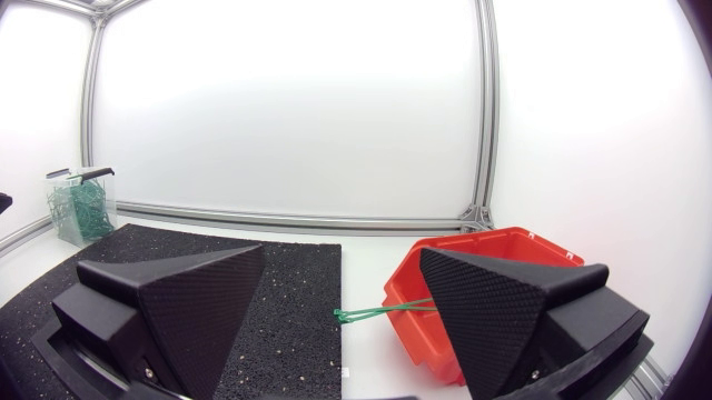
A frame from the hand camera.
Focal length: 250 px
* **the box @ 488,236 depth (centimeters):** 31
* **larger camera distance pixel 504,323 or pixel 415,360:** pixel 415,360
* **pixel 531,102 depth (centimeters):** 41
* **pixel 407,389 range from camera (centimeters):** 20
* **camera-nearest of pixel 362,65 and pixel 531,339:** pixel 531,339
